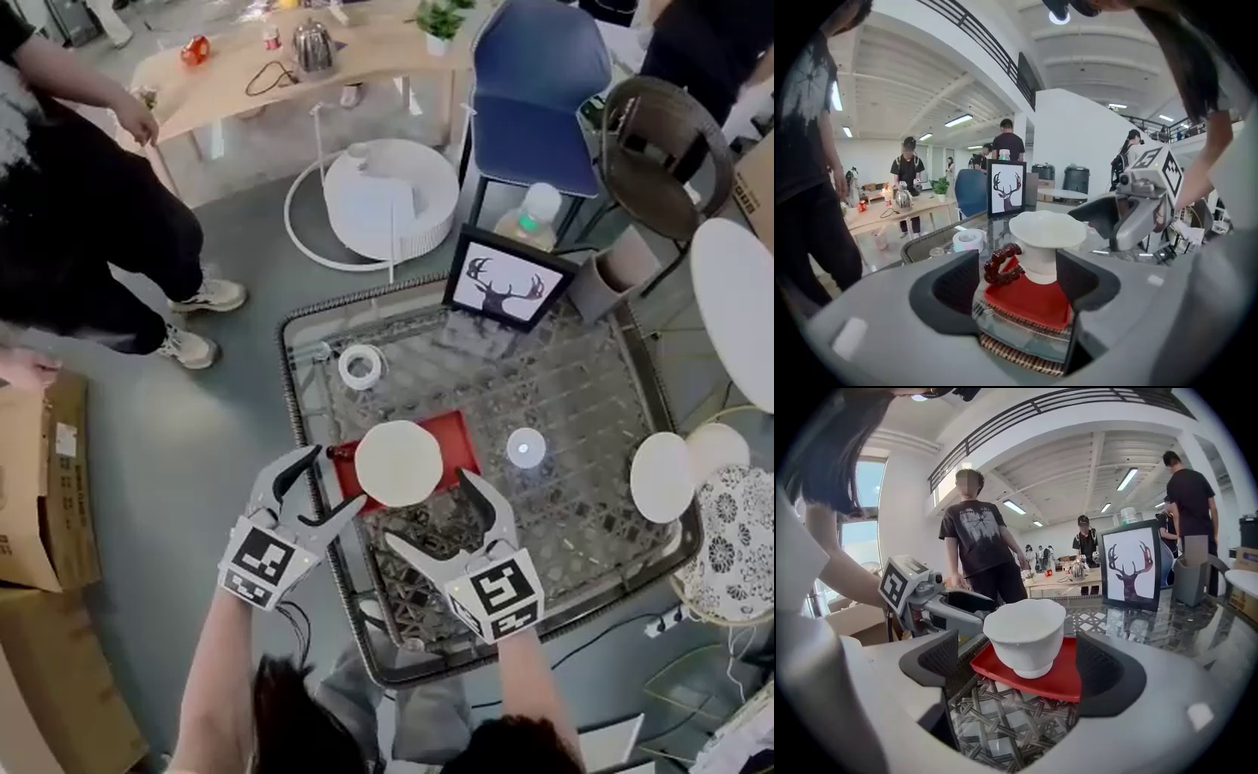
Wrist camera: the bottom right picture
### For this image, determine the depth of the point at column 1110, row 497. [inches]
The point at column 1110, row 497 sits about 114.6 inches away.

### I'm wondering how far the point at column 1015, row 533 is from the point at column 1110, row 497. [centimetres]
roughly 418.5 centimetres

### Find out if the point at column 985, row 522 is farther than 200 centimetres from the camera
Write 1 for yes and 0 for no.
0

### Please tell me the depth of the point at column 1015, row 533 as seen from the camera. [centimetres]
510.6 centimetres, roughly.

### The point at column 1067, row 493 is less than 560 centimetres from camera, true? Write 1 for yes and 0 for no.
1

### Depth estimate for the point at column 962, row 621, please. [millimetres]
I'd say 138 millimetres.

